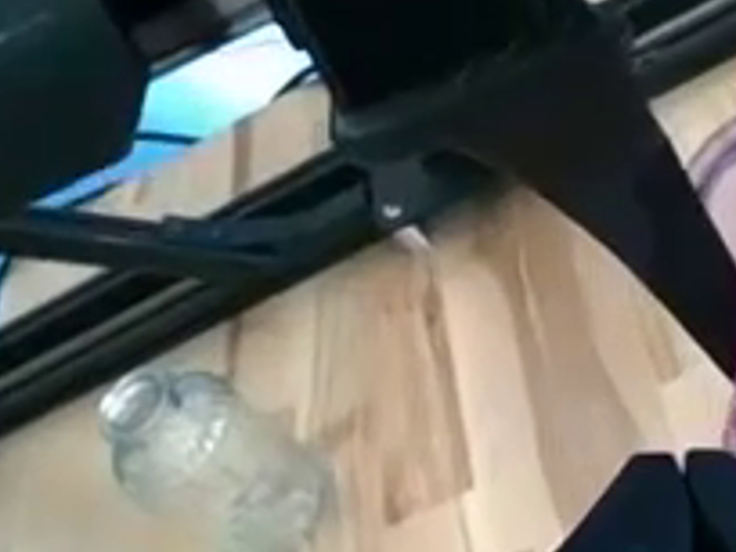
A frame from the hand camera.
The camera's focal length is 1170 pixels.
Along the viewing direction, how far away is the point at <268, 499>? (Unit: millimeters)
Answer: That's 512 millimeters.
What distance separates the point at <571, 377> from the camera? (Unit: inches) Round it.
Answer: It's 20 inches away.
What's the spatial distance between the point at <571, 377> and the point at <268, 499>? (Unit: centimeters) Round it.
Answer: Somewhere around 14 centimeters.
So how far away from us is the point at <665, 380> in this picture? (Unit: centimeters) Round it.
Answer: Somewhere near 47 centimeters.
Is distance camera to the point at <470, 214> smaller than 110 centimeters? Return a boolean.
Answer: True
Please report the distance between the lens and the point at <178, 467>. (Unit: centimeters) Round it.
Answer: Maybe 49 centimeters.
